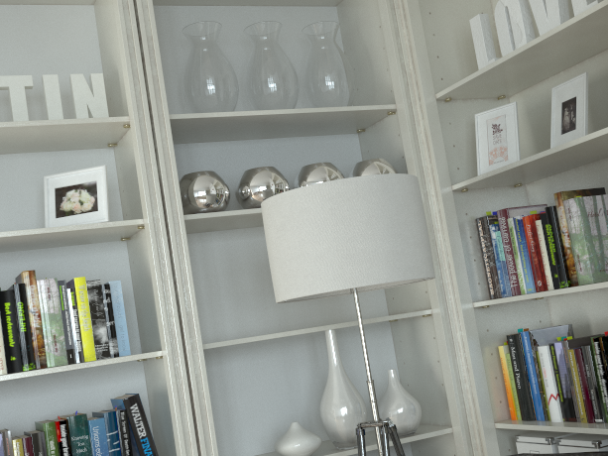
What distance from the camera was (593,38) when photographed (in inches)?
105

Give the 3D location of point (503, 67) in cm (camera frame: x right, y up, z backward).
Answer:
(63, 51, -284)

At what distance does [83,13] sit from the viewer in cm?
307

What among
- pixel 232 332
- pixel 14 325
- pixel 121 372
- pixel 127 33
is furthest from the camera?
pixel 232 332

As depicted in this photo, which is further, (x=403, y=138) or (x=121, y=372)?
(x=403, y=138)

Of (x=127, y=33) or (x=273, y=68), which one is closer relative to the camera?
(x=127, y=33)

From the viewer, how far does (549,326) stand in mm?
3165

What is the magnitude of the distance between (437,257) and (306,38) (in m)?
0.95

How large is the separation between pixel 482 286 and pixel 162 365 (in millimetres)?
1136

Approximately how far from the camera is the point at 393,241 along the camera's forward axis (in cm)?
218

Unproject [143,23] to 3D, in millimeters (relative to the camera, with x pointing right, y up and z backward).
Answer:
(-504, 641, -2742)

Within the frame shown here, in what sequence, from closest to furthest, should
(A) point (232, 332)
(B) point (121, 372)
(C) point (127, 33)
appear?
(C) point (127, 33) < (B) point (121, 372) < (A) point (232, 332)

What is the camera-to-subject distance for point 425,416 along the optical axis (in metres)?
3.20

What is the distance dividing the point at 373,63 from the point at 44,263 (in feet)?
4.60

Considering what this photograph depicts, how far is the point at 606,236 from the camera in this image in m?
2.69

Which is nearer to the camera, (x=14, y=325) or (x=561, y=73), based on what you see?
(x=14, y=325)

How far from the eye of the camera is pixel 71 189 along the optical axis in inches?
107

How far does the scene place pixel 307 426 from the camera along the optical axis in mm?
3152

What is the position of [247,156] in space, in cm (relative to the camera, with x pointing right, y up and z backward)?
(-21, 26, -324)

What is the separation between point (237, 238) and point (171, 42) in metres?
0.75

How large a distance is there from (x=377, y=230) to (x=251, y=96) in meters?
1.13

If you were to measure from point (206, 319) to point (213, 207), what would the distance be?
47cm

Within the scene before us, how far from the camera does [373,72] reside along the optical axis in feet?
10.8
